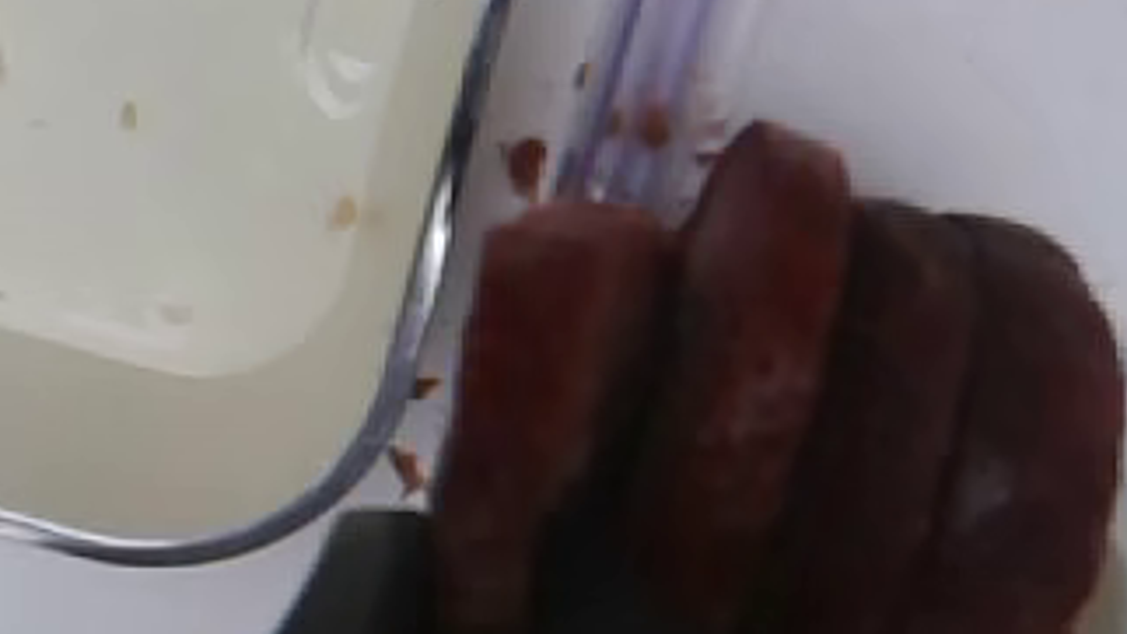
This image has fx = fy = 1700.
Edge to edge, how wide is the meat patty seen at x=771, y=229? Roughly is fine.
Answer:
About 1 centimeter, judging by the image.
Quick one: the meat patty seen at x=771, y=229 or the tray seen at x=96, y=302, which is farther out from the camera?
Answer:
The tray lies farther out.
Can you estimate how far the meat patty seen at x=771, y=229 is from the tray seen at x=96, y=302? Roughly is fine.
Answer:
I get 10 centimeters.
